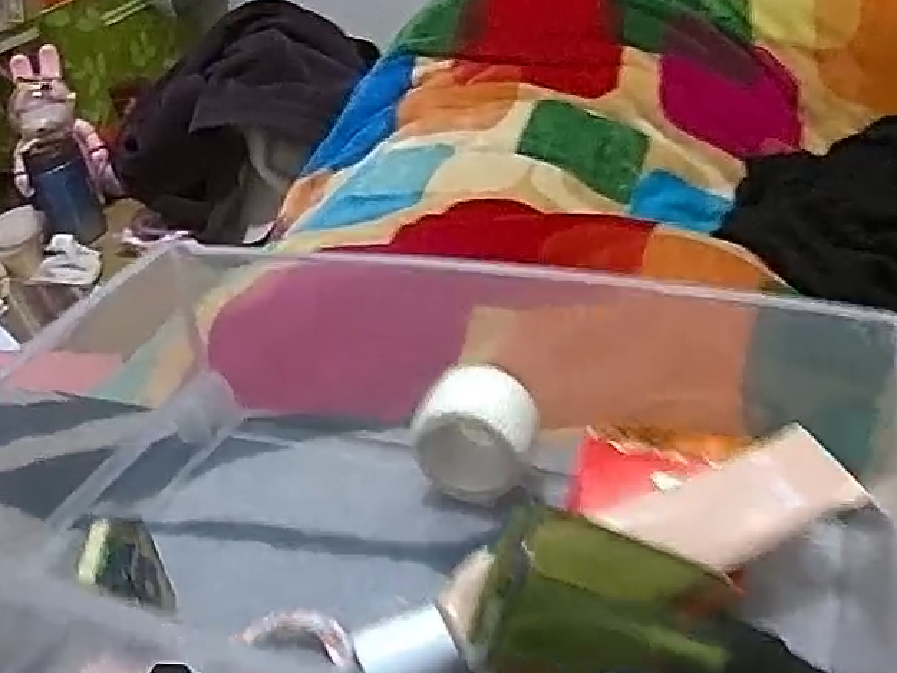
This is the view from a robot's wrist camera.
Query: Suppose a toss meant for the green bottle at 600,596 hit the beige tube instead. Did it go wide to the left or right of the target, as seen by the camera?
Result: right
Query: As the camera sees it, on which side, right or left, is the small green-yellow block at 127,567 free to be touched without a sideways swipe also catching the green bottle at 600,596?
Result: left
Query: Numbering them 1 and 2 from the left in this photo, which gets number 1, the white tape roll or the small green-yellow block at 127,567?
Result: the small green-yellow block
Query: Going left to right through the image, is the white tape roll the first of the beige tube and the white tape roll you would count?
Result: yes
